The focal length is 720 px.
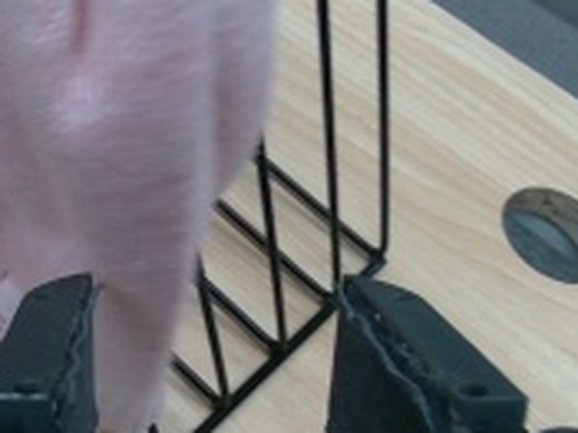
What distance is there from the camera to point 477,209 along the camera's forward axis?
331 millimetres

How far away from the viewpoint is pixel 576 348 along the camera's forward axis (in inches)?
11.94

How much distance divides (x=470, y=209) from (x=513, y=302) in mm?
45

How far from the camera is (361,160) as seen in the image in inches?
12.92

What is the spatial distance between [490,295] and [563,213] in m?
0.06

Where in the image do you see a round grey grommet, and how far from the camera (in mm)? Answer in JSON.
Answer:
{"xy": [556, 233], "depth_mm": 337}

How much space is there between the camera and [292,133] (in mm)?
326

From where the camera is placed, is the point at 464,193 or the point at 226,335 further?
the point at 464,193

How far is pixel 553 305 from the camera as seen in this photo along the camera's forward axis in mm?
312

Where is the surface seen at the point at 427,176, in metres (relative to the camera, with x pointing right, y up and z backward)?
(0.058, 0.016, -0.334)

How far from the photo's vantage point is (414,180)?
331mm

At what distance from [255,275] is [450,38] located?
0.612ft

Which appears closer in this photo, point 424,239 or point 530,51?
point 424,239

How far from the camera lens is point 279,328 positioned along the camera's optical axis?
9.96 inches

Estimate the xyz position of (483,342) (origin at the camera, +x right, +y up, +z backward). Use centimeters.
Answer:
(7.3, -4.9, -29.2)

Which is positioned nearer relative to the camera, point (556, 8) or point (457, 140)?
point (457, 140)

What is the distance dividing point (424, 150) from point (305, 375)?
130 mm

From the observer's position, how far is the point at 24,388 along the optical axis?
0.07 meters
